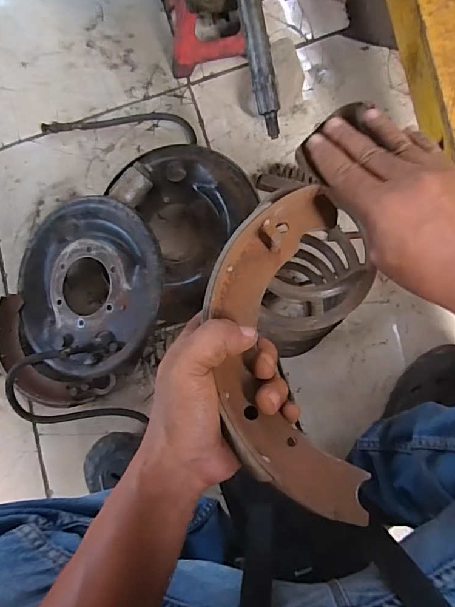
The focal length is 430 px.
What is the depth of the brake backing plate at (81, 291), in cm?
67.2
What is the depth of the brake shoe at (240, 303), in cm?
28.9
